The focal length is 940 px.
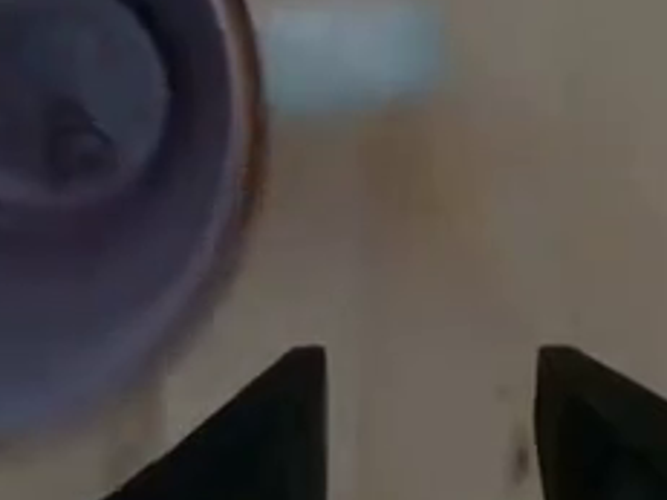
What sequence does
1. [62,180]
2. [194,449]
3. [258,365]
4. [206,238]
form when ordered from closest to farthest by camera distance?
[194,449] → [206,238] → [62,180] → [258,365]

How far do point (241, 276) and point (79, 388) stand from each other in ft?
0.35

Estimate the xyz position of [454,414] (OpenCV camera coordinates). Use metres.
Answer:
(0.031, 0.041, 0.236)

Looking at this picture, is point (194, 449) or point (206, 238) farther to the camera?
point (206, 238)

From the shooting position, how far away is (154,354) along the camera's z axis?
4.65 inches

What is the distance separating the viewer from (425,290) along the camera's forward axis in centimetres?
22.9

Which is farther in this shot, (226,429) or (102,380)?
(102,380)

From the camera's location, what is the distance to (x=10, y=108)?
206 mm

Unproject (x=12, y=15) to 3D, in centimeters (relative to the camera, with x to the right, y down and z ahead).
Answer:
(-6.9, -5.0, 20.2)

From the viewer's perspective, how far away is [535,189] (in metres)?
0.23

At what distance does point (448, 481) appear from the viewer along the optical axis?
0.785ft

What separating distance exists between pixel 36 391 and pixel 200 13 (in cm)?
5.1

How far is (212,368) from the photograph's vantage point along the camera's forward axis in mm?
227

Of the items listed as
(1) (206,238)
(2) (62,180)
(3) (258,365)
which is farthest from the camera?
(3) (258,365)

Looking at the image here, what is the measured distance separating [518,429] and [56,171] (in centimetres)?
12.9

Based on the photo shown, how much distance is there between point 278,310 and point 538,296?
0.212ft

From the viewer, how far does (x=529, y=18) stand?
219 mm

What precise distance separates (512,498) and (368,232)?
0.08 metres

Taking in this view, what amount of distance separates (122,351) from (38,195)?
3.94 inches

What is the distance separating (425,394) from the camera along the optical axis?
0.23 m

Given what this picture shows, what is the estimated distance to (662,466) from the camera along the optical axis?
0.240 feet

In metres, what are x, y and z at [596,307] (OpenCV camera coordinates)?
(0.066, 0.015, 0.235)
